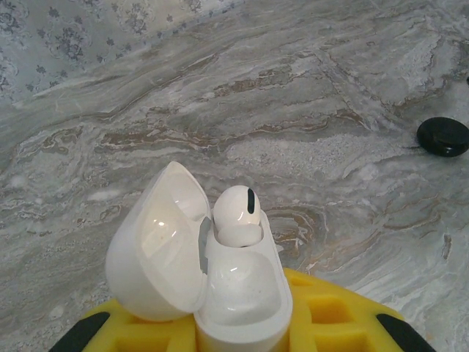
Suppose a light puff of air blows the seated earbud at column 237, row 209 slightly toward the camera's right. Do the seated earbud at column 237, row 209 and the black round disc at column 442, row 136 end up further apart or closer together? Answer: closer together
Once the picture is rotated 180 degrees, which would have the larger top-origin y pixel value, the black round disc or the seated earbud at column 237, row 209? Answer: the black round disc
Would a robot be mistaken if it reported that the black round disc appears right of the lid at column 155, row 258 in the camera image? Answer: no
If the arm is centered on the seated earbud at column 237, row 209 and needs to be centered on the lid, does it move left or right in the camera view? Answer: left
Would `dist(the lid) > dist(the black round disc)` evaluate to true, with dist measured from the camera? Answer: no
